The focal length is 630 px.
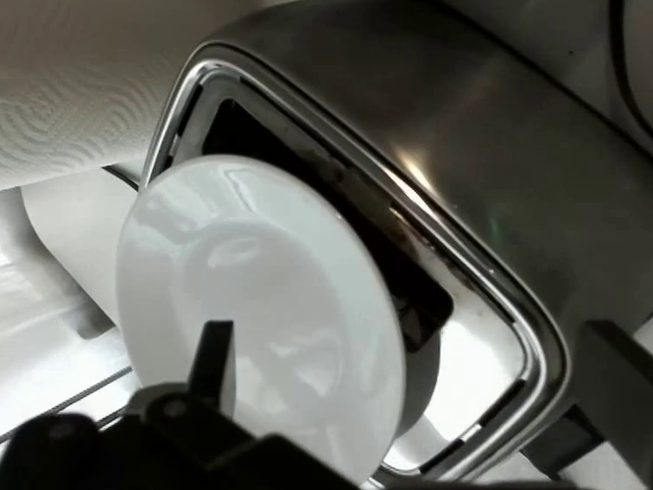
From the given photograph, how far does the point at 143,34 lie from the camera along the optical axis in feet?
1.270

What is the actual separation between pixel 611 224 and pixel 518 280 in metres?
0.075

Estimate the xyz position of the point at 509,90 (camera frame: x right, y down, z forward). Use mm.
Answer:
(91, -78, 328)

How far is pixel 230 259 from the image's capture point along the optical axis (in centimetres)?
29.2

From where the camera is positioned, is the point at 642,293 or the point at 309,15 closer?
the point at 642,293

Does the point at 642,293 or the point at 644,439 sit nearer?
the point at 644,439

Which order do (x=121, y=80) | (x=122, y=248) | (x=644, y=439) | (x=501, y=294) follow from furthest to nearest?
1. (x=121, y=80)
2. (x=122, y=248)
3. (x=501, y=294)
4. (x=644, y=439)

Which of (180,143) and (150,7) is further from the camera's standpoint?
(150,7)

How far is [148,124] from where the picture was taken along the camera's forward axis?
404mm

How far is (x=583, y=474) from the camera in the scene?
413mm

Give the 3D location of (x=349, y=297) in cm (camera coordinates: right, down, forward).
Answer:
(0.9, 2.1, 25.7)

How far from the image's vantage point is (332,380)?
0.912 feet

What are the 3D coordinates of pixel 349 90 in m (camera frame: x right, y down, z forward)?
(0.009, -0.064, 0.269)

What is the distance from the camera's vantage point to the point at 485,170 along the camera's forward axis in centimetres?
26.6

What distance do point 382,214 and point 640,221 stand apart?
0.128 metres

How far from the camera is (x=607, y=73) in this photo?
356mm

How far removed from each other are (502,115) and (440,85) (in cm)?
3.3

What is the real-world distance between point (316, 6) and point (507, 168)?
137 millimetres

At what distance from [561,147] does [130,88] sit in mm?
245

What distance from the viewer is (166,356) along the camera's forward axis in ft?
1.077

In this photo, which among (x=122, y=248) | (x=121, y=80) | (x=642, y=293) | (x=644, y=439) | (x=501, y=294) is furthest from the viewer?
(x=121, y=80)

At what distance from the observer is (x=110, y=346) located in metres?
0.725

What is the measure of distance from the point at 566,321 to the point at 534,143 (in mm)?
97
